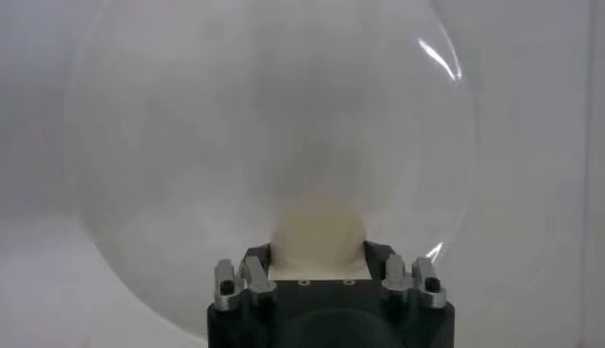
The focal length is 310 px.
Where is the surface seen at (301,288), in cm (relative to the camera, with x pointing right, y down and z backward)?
(-0.2, 5.6, -16.0)

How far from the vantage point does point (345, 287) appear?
0.529ft

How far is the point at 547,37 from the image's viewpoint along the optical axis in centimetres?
31.8

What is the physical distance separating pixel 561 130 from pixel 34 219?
0.49 metres

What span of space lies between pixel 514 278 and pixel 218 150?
0.34 meters

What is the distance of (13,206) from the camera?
0.689 feet

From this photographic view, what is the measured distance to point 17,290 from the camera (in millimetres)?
215

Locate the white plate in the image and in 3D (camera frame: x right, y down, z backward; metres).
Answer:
(190, 142), at (-0.085, -0.028, -0.231)

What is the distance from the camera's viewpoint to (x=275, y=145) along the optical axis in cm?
25.0

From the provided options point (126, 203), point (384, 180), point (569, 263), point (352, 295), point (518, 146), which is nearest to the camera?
point (352, 295)

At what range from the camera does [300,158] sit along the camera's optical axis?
0.26 meters

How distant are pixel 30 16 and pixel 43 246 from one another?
0.15m

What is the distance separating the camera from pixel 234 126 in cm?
24.0

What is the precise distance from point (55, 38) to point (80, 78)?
0.04 meters

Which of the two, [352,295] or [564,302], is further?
[564,302]

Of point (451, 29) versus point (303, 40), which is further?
point (451, 29)

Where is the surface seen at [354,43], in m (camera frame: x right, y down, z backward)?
(0.040, -0.111, -0.254)

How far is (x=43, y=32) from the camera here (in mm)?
205
